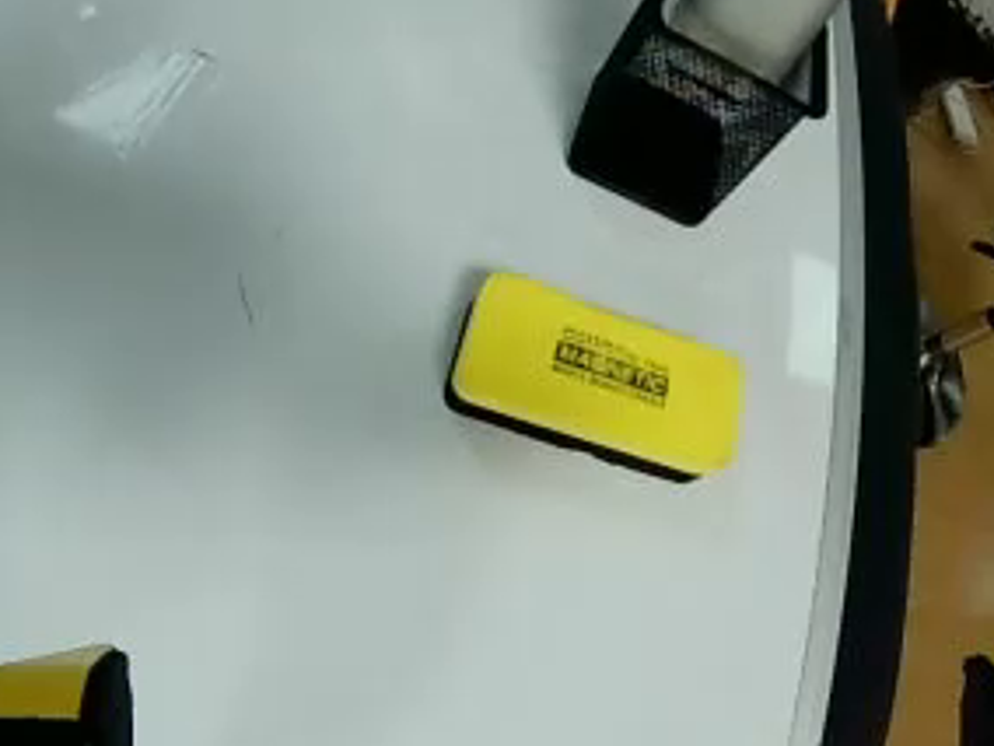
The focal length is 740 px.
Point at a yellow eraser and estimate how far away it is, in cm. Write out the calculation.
Pixel: (554, 365)
Opposite edges: (464, 336), (738, 423)
Apparent span = sqrt((738 - 464)^2 + (423 - 336)^2) = 287 px
Physical span: about 11.0 cm
Distance = focal length * physical span / apparent span = 740 * 11.0 / 287 = 28.4 cm
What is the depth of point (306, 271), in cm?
27.4
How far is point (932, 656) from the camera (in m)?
1.238
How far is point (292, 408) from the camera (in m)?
0.254
